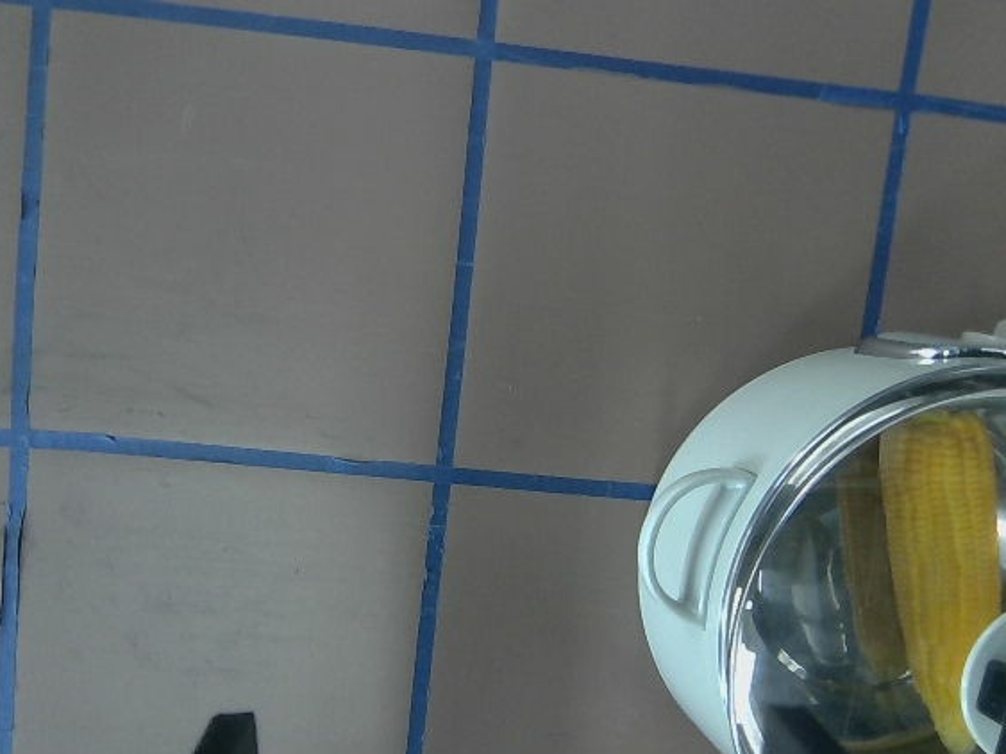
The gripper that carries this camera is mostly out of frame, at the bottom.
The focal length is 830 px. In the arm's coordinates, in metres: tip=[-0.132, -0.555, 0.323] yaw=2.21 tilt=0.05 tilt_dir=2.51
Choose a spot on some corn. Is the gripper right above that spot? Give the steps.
Corn: at (937, 456)
Going straight down, the gripper lands at: (436, 479)
Offset right in the image ≈ 0.242 m
Offset up in the image ≈ 0.020 m
Image right, in the arm's axes = (cos(yaw), sin(yaw)) = (cos(2.21), sin(2.21)) = (-0.597, 0.803)
Image up, in the arm's axes = (-sin(yaw), cos(yaw)) = (-0.803, -0.597)
Move = offset right × image right + offset up × image up = 0.242 × (-0.597, 0.803) + 0.020 × (-0.803, -0.597) = (-0.161, 0.182) m
Goal = tip + move = (-0.132, -0.555) + (-0.161, 0.182) = (-0.293, -0.373) m
Distance to move = √((-0.161)² + 0.182²) = 0.243 m
Lined up (within 0.02 m)? 0.243 ≥ 0.02, so no
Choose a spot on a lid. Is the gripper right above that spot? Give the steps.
Lid: at (869, 624)
Going straight down, the gripper lands at: (436, 479)
Offset right in the image ≈ 0.235 m
Offset up in the image ≈ -0.079 m
Image right, in the arm's axes = (cos(yaw), sin(yaw)) = (cos(2.21), sin(2.21)) = (-0.597, 0.803)
Image up, in the arm's axes = (-sin(yaw), cos(yaw)) = (-0.803, -0.597)
Move = offset right × image right + offset up × image up = 0.235 × (-0.597, 0.803) + (-0.079) × (-0.803, -0.597) = (-0.077, 0.236) m
Goal = tip + move = (-0.132, -0.555) + (-0.077, 0.236) = (-0.209, -0.319) m
Distance to move = √((-0.077)² + 0.236²) = 0.248 m
Lined up (within 0.02 m)? 0.248 ≥ 0.02, so no
